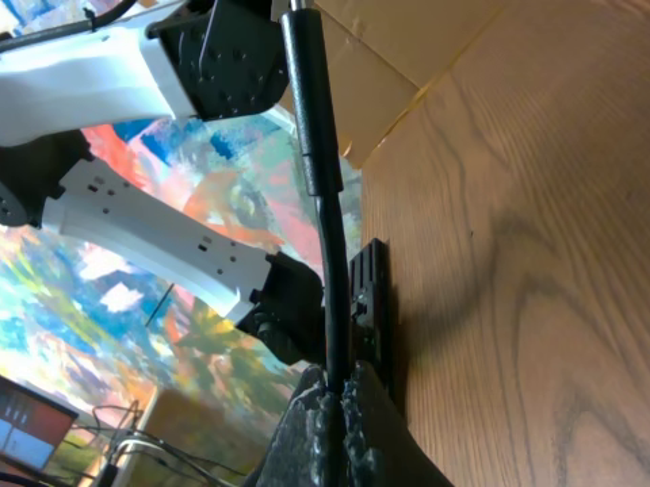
Operator: Work out whether the brightly painted backdrop located at x=19, y=283 or the spot at pixel x=499, y=349 is the more distant one.
Robot: The brightly painted backdrop located at x=19, y=283
Operator: What's the camera's distance to the spot at pixel x=222, y=146? Roughly is fine.
Robot: 99 centimeters
Operator: From this vantage point, how far off is the spot at pixel x=355, y=275? Roughly is fine.
Robot: 63 centimeters
Operator: What is the distance between the camera and the spot at pixel x=642, y=403? Roughly is fine.
Robot: 25 centimeters
Operator: Which of the spot at pixel x=262, y=452 and the spot at pixel x=523, y=172 is at the greater distance from the camera?
Robot: The spot at pixel x=262, y=452
